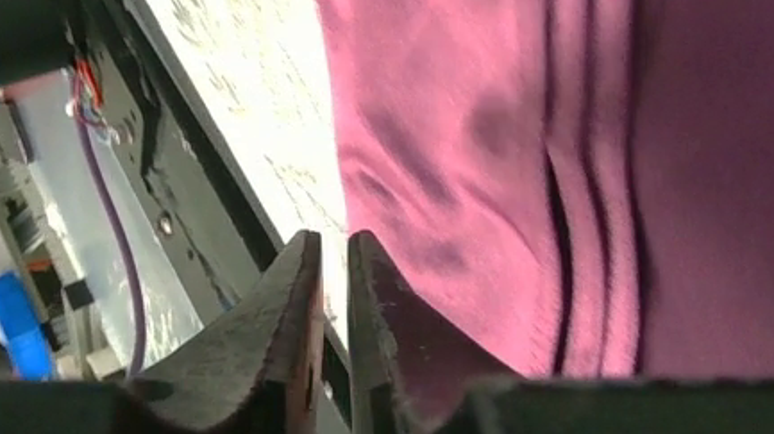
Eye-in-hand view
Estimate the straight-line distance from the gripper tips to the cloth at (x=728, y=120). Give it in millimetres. roughly 72 mm
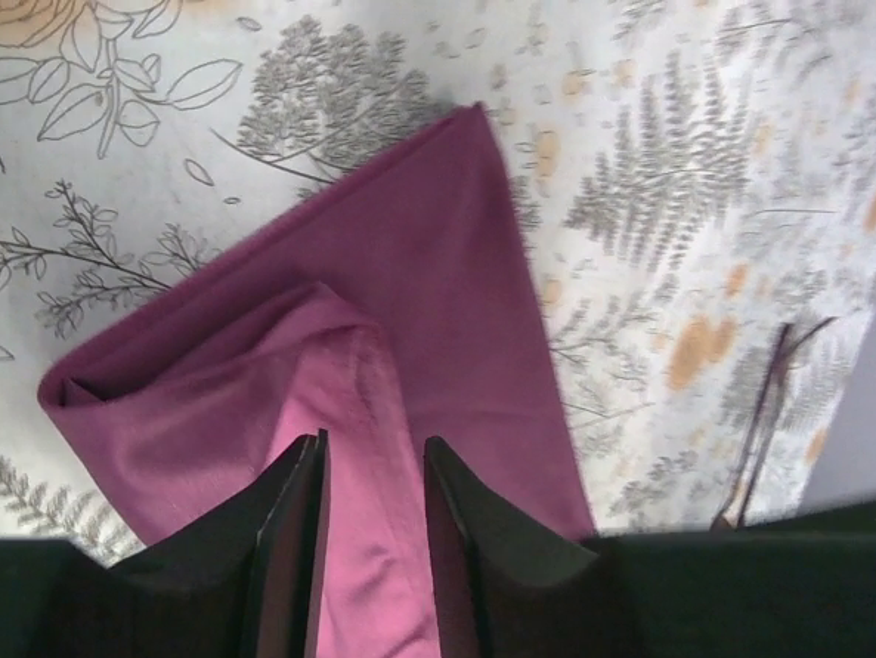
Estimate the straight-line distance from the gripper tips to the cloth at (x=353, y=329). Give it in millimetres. roughly 52 mm
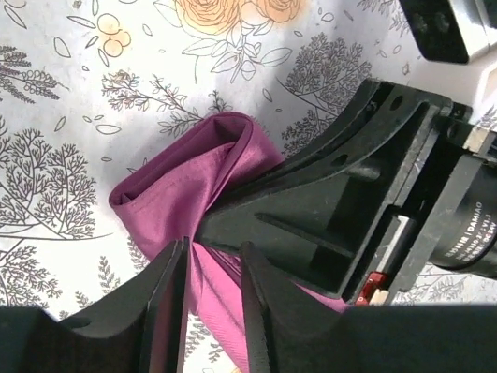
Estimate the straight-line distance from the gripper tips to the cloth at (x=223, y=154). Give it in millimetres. roughly 54 mm
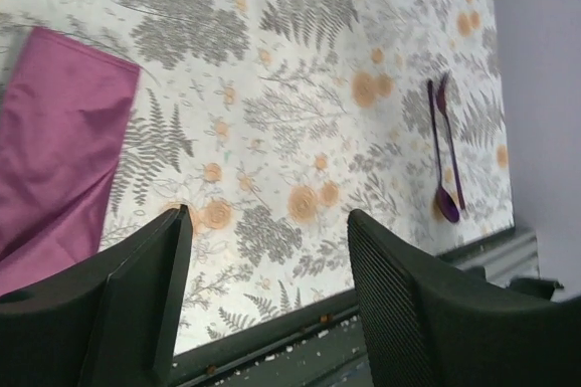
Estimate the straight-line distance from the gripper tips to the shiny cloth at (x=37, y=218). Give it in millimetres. roughly 225 mm
